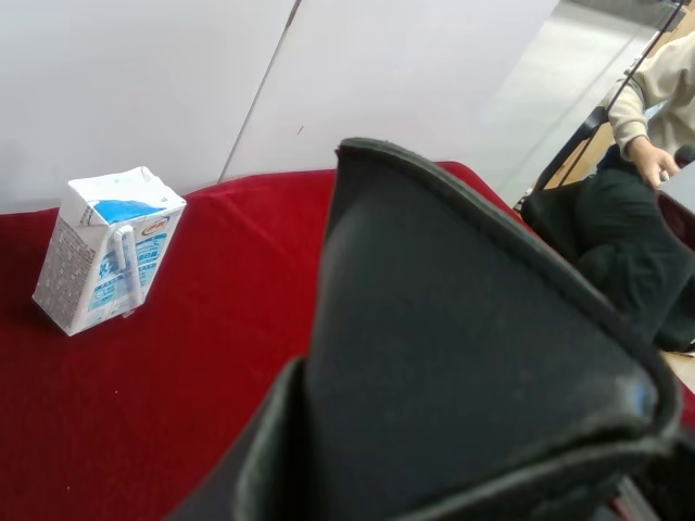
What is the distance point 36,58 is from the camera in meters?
0.443

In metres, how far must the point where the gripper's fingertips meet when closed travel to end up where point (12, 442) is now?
0.333

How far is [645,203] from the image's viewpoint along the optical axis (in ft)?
3.909

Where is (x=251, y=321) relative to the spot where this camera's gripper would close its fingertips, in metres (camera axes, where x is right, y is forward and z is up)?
(-0.086, 0.424, -0.022)

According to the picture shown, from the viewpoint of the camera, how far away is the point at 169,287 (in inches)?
20.73

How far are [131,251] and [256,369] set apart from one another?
140mm

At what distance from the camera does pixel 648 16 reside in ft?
3.697

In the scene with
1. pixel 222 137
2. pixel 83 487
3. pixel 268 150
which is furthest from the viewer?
pixel 268 150

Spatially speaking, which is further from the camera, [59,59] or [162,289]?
[162,289]

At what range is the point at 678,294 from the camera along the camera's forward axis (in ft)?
3.657

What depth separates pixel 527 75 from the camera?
993mm

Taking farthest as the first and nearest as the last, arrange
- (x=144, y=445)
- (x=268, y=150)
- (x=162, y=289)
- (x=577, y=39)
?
(x=577, y=39) → (x=268, y=150) → (x=162, y=289) → (x=144, y=445)

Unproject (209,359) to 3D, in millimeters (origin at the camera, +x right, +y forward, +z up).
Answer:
(-105, 492, -73)

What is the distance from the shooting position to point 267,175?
713 millimetres

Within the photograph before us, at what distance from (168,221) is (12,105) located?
5.50 inches

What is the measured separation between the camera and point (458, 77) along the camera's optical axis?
85.6 cm

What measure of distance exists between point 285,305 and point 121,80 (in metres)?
0.223

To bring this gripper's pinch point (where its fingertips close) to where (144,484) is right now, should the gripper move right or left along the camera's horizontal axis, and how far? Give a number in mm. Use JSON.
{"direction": "left", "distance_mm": 127}

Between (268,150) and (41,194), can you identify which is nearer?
(41,194)

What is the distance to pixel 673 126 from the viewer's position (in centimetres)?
136.0

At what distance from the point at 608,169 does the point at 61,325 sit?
3.871ft

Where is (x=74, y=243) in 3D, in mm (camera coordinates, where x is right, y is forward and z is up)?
(-169, 407, 11)

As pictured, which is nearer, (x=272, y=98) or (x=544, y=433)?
(x=544, y=433)

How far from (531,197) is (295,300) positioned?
0.954 m

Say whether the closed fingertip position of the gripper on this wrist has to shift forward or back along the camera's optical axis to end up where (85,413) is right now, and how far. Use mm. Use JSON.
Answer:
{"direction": "forward", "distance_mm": 294}

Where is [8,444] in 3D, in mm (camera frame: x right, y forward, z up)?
(-193, 377, -103)

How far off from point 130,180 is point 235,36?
0.587ft
